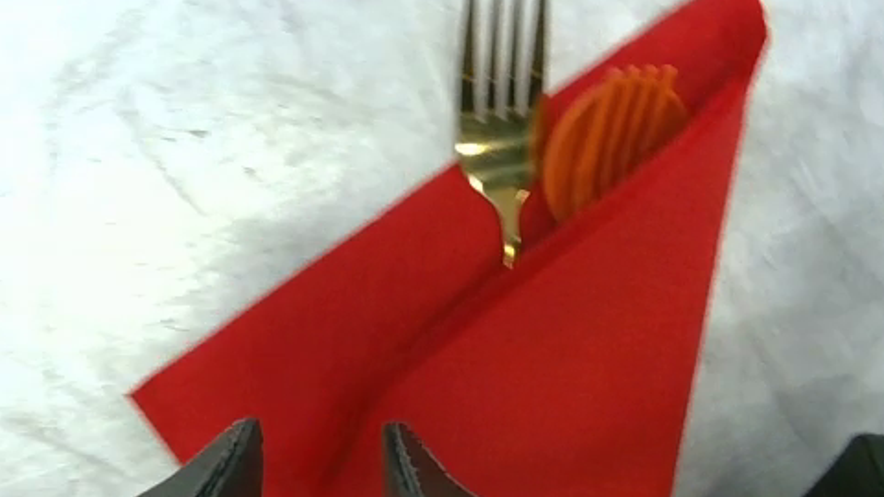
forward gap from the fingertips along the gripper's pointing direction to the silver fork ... 89 mm
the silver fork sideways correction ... 45 mm to the right
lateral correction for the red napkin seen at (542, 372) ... 55 mm to the right
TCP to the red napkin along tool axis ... 35 mm
